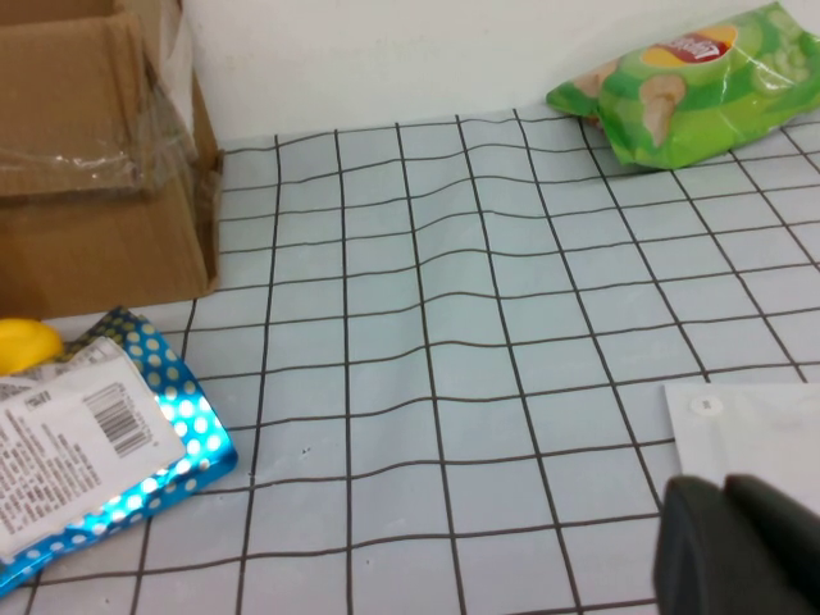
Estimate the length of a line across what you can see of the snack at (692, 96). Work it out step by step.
Real size ≈ 9.1 cm
Endpoints: (673, 41), (713, 155)
Apparent size = sqrt((713 - 673)^2 + (155 - 41)^2) = 121 px
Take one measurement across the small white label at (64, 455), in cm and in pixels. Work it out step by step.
Real size ≈ 6.4 cm
Endpoints: (25, 390), (96, 507)
Apparent size = sqrt((96 - 25)^2 + (507 - 390)^2) = 137 px
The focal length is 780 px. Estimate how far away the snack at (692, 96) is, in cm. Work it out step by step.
Depth = focal length * real size / apparent size = 780 * 9.1 / 121 = 58.7 cm
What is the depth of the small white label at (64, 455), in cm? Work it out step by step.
Depth = focal length * real size / apparent size = 780 * 6.4 / 137 = 36.4 cm
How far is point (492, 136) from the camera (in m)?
0.631
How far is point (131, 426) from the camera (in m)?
0.362
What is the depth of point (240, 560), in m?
0.369
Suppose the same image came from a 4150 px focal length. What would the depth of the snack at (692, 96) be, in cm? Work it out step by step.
Depth = focal length * real size / apparent size = 4150 * 9.1 / 121 = 312.1 cm
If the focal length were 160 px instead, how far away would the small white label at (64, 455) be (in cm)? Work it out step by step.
Depth = focal length * real size / apparent size = 160 * 6.4 / 137 = 7.5 cm
